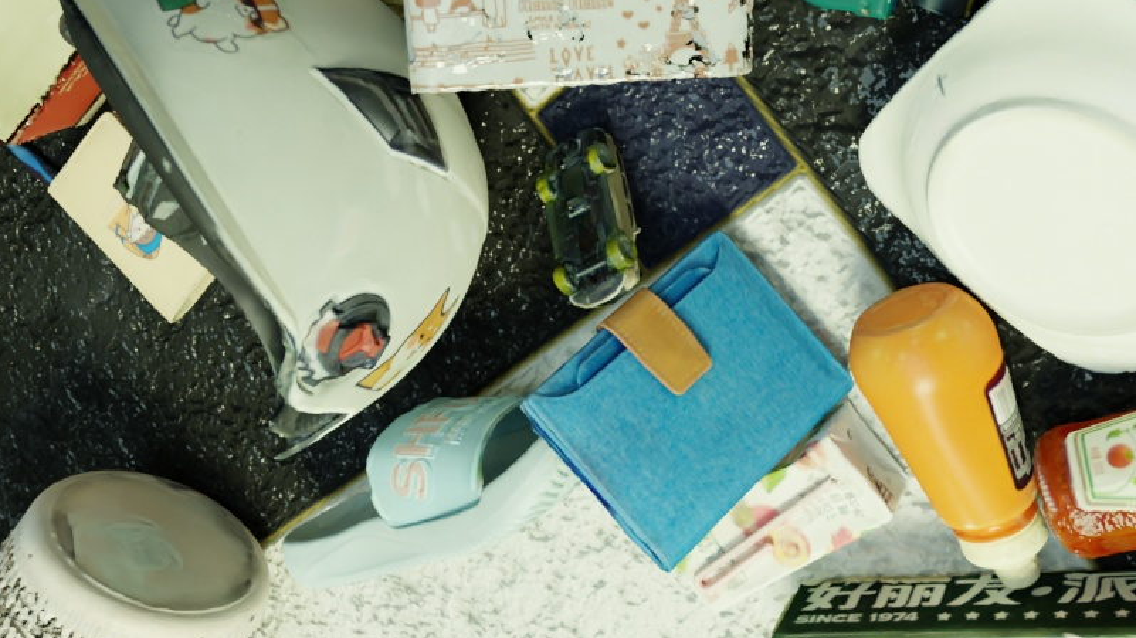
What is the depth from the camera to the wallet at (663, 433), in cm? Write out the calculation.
Opposite edges: (591, 492), (792, 308)
Actual size parallel to the image plane ≈ 12.9 cm
Size in pixels = √((792 - 591)² + (492 - 308)²) = 273 px
Focal length ≈ 1300 px
Distance from the camera = focal length × actual size / size in pixels = 1300 × 12.9 / 273 = 61.4 cm
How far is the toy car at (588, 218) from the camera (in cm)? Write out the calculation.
Opposite edges: (573, 136), (606, 305)
Actual size parallel to the image plane ≈ 8.4 cm
Size in pixels = √((606 - 573)² + (305 - 136)²) = 172 px
Distance from the camera = focal length × actual size / size in pixels = 1300 × 8.4 / 172 = 63.5 cm
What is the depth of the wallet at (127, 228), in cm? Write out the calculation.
Opposite edges: (75, 148), (206, 291)
Actual size parallel to the image plane ≈ 11.7 cm
Size in pixels = √((206 - 75)² + (291 - 148)²) = 194 px
Distance from the camera = focal length × actual size / size in pixels = 1300 × 11.7 / 194 = 78.4 cm
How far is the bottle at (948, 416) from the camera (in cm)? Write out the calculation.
Opposite edges: (871, 306), (1038, 576)
Actual size parallel to the image plane ≈ 14.5 cm
Size in pixels = √((1038 - 871)² + (576 - 306)²) = 317 px
Distance from the camera = focal length × actual size / size in pixels = 1300 × 14.5 / 317 = 59.5 cm
